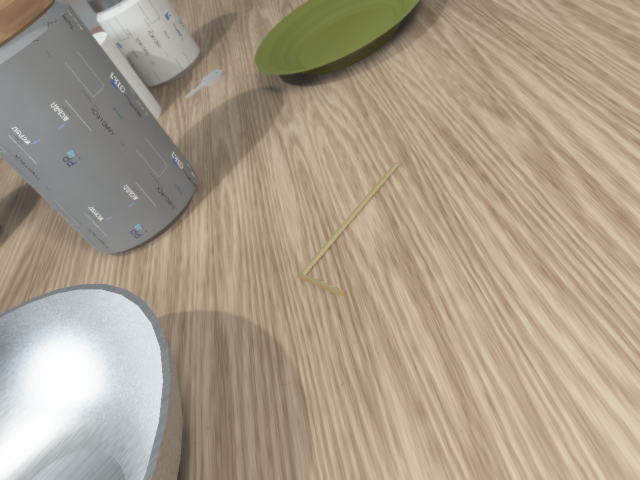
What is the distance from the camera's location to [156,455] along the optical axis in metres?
0.166

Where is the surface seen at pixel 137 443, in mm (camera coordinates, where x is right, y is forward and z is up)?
(-77, 239, -86)

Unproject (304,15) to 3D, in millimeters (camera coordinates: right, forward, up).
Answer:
(-13, 481, 191)

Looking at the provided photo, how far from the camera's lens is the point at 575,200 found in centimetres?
23.3

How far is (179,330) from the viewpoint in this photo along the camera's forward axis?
0.289 metres

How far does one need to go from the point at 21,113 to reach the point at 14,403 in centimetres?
14.6

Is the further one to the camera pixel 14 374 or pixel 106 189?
pixel 106 189

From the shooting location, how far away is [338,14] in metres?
0.474

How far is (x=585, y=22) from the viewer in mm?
318

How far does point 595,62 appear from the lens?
29.0 cm

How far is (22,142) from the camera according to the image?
11.97 inches

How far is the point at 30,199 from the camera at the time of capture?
1.679 feet

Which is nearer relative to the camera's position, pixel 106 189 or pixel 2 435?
pixel 2 435

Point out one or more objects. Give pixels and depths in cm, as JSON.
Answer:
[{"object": "key", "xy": [207, 81], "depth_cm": 51.1}]

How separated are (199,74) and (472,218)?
37.5 cm

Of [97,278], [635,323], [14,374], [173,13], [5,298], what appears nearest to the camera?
[635,323]

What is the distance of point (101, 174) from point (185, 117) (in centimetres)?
17.4

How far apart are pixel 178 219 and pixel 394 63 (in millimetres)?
179
